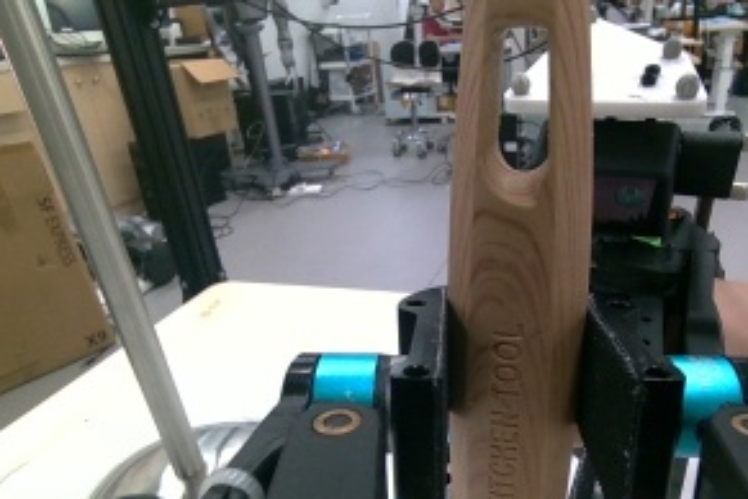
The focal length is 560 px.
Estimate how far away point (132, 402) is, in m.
0.471
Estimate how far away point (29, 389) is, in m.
1.620
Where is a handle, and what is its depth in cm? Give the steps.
Pixel: (517, 320)
Edge pixels: (454, 305), (585, 310)
Span in pixels = sqrt((585 - 454)^2 + (310 - 305)^2) = 131 px
Physical span ≈ 2.2 cm
Distance = focal length * physical span / span in pixels = 560 * 2.2 / 131 = 9.4 cm
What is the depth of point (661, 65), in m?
0.168
